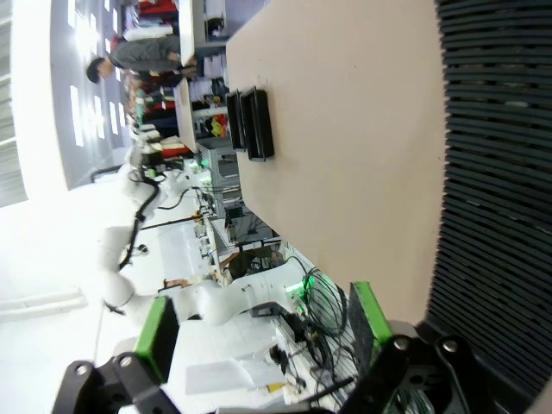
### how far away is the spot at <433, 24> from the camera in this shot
0.8ft.

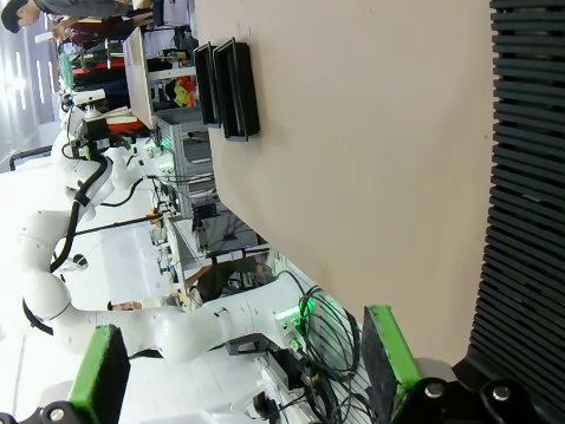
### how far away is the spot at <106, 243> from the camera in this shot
9.1ft.

